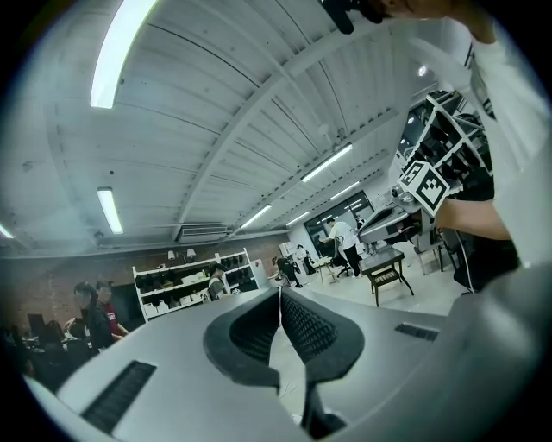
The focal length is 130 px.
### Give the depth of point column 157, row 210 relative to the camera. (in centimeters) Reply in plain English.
From where the picture was taken, point column 157, row 210 is about 214.7 centimeters away.

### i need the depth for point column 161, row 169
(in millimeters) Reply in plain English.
From where the picture was taken, point column 161, row 169 is about 1477 millimeters away.

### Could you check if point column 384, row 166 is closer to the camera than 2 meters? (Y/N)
N

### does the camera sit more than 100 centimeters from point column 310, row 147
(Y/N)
Y

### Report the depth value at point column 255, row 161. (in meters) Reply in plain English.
From the viewpoint of this photo, point column 255, row 161 is 2.231 meters away.

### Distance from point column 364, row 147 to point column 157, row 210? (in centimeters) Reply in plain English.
The distance separating point column 157, row 210 and point column 364, row 147 is roughly 532.5 centimeters.

